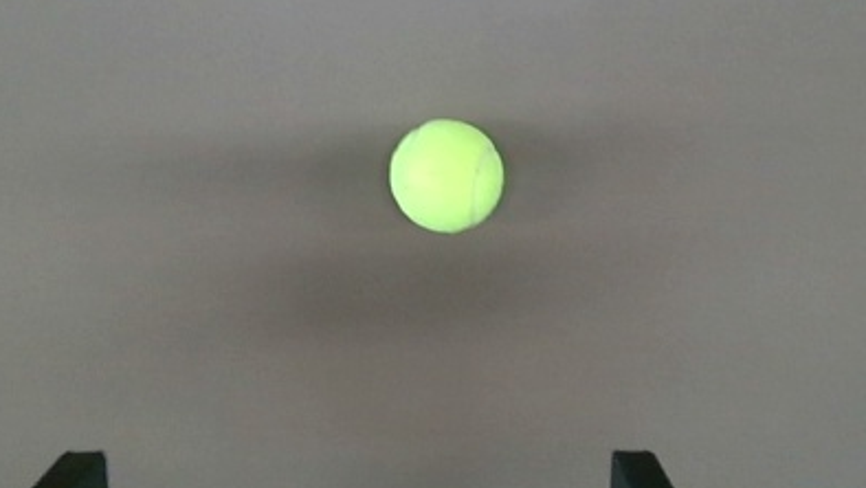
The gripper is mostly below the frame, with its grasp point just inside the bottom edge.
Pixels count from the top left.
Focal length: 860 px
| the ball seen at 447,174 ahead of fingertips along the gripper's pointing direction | 32 cm |
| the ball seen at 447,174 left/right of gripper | right |
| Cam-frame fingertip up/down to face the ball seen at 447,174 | up |
